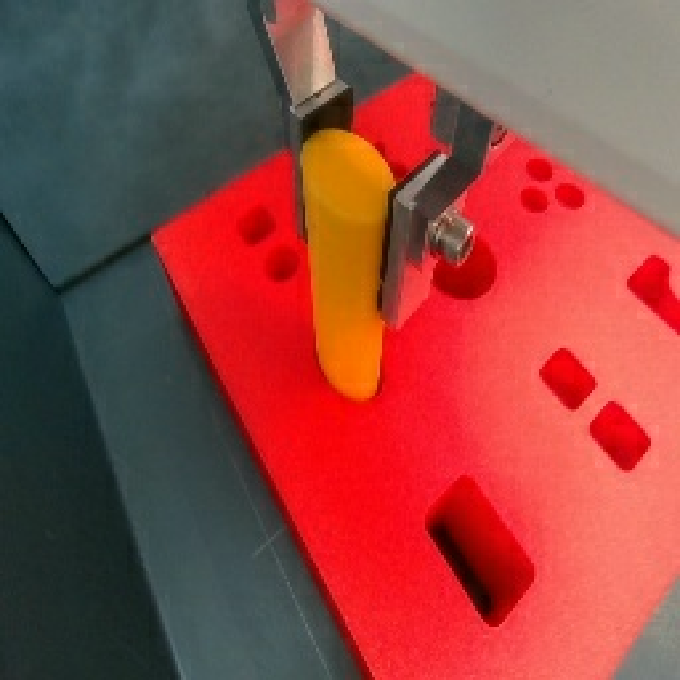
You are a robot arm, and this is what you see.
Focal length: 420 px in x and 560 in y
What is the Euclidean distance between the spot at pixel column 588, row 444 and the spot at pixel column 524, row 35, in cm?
14.0cm
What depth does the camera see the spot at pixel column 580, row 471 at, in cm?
15.9cm
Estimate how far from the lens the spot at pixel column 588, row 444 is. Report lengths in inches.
6.4in
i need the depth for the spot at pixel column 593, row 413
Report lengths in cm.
16.9cm
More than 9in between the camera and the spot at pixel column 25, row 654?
no
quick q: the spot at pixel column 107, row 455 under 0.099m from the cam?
no
